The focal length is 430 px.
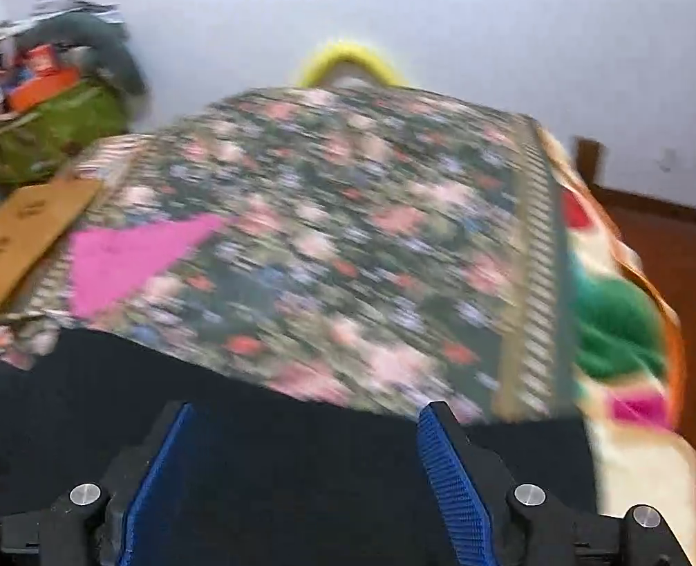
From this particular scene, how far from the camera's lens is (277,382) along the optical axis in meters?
0.347

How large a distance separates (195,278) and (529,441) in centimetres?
34.7

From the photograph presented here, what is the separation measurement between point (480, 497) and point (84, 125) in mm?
1787

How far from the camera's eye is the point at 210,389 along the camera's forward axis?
0.992 ft

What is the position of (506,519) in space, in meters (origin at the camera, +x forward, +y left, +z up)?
(0.068, -0.031, -0.044)

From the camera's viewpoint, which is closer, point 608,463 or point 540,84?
point 608,463

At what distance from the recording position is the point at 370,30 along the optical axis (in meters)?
1.278

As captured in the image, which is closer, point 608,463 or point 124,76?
point 608,463

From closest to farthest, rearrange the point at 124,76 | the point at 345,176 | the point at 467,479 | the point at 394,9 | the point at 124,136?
the point at 467,479
the point at 345,176
the point at 124,136
the point at 394,9
the point at 124,76

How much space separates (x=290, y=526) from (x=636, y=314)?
34.6 centimetres

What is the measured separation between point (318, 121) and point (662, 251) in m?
1.453

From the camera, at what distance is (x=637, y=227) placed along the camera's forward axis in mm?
1464

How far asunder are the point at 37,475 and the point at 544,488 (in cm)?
34.3

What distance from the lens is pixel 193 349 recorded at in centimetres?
37.0

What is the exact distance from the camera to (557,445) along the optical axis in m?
0.246

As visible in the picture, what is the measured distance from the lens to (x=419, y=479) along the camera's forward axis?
24.5 cm

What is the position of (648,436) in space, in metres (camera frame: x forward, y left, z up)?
(0.236, -0.220, -0.104)

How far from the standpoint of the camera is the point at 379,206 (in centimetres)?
56.3

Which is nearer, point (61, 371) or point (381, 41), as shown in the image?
point (61, 371)

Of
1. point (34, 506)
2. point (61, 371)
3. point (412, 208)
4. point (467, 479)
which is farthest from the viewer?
point (412, 208)

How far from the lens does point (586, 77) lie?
1.203 m

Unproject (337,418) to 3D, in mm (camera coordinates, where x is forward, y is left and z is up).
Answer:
(287, 6, -94)

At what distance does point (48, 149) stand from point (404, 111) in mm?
1377
